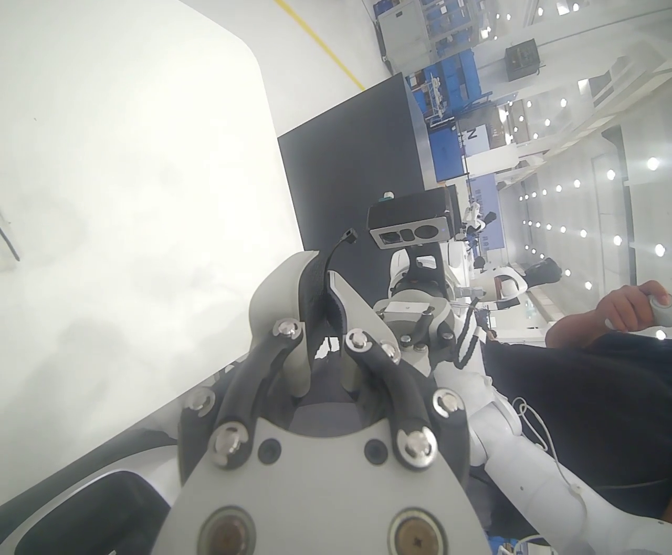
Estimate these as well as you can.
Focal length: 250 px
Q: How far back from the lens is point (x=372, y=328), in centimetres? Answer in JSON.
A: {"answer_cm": 10}
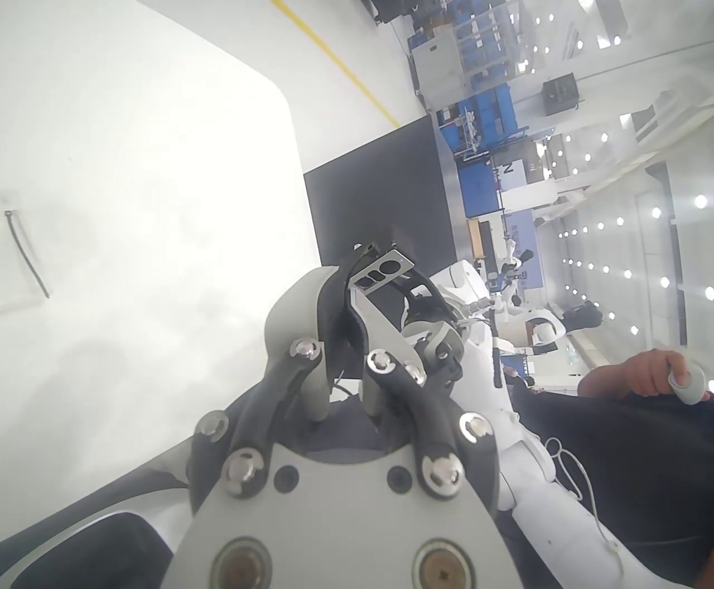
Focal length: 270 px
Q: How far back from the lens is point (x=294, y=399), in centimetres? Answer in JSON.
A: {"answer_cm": 8}
